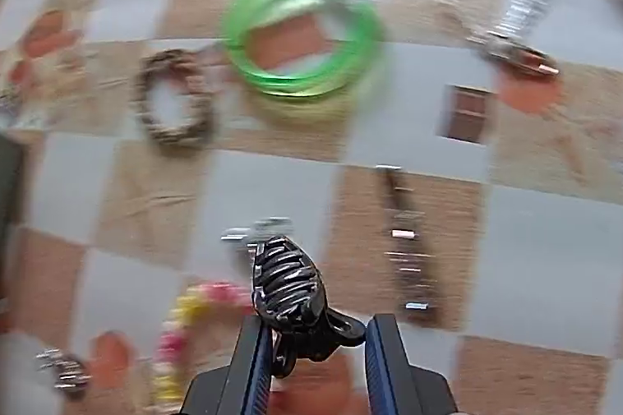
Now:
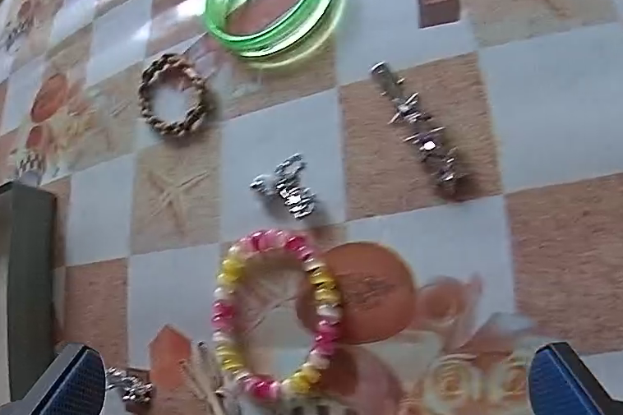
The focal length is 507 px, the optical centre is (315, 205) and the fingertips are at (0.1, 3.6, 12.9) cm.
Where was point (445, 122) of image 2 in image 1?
[431, 245]
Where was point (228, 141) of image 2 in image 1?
[216, 172]
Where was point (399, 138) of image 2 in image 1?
[383, 247]
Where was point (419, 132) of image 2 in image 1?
[404, 251]
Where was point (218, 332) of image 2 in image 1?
[163, 361]
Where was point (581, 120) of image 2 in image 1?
[554, 291]
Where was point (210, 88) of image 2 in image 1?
[213, 107]
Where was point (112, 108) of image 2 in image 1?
[106, 79]
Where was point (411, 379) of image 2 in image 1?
out of view
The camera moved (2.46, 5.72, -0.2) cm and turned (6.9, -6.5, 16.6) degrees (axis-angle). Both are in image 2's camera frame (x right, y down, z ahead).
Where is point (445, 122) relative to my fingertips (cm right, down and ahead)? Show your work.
Match in image 1: (431, 245)
Lens distortion: small
Corrected for the turn = (431, 245) rotated by (-6.9, 6.5, -16.6) degrees = (511, 264)
Disparity in y = 264 - 122 = 142 px
Pixels from centre = 264 - 205 = 59 px
Depth = (focal length · move down - pixels from centre · move ahead) / disparity = (507 · 5.72 - 59 · (-0.2)) / 142 = (2900.04 - (-11.8)) / 142 = 2911.84 / 142 = 20.5 cm
Right of the camera ≈ 5.5 cm
Down from the camera ≈ -3.5 cm
Offset = (right, down, depth) - fingertips = (5.5, -3.5, 20.5) - (0.1, 3.6, 12.9) = (5.4, -7.1, 7.6) cm
Between the fingers? no
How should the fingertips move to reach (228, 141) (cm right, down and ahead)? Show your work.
Match in image 1: (216, 172)
Lens distortion: small
Corrected for the turn = (216, 172) rotated by (-6.9, 6.5, -16.6) degrees = (277, 253)
Disparity in y = 253 - 141 = 112 px
Pixels from centre = 253 - 205 = 48 px
Depth = (focal length · move down - pixels from centre · move ahead) / disparity = (507 · 5.72 - 48 · (-0.2)) / 112 = (2900.04 - (-9.6)) / 112 = 2909.64 / 112 = 26.0 cm
Right of the camera = (x - centre x) · depth / focal length = (228 - 315) · 26.0 / 507 = -4.5 cm
Down from the camera = (y - centre y) · depth / focal length = (141 - 205) · 26.0 / 507 = -3.3 cm
Offset = (right, down, depth) - fingertips = (-4.5, -3.3, 26.0) - (0.1, 3.6, 12.9) = (-4.6, -6.9, 13.1) cm
Between the fingers? no
